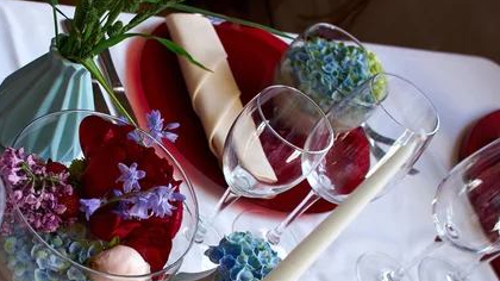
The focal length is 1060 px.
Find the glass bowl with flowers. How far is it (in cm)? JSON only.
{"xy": [92, 216], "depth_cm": 83.9}
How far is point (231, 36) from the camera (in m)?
1.226
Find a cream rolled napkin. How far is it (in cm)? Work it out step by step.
Position in the image: (216, 92)
Edges: (180, 13), (257, 179)
Size in the image = √((257 − 180)² + (179 − 13)²) = 183 px
Physical size ≈ 19.0 cm
Depth = focal length × physical size / size in the image = 1060 × 19.0 / 183 = 110.1 cm
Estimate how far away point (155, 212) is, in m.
0.823
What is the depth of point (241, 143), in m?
0.932
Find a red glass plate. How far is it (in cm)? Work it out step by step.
Position in the image: (179, 106)
Edges: (152, 32), (322, 211)
Size in the image = √((322 − 152)² + (211 − 32)²) = 247 px
Physical size ≈ 26.1 cm
Depth = focal length × physical size / size in the image = 1060 × 26.1 / 247 = 112.0 cm
